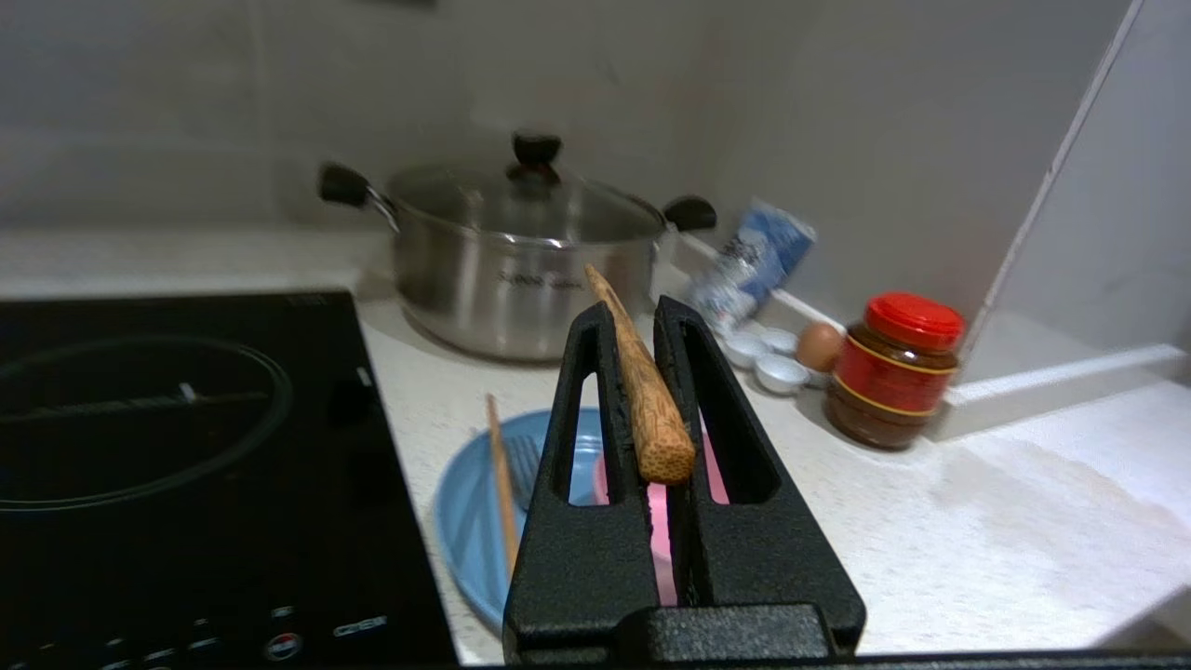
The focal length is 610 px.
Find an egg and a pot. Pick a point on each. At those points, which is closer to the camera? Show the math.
Egg: pixel (821, 341), depth ≈ 56.1 cm
Pot: pixel (502, 234), depth ≈ 46.1 cm
Comparison: 46.1 < 56.1
Answer: pot
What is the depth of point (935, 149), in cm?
52.6
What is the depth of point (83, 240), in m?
0.556
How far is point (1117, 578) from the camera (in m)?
0.397
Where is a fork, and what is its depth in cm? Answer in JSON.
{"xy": [523, 452], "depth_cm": 38.6}
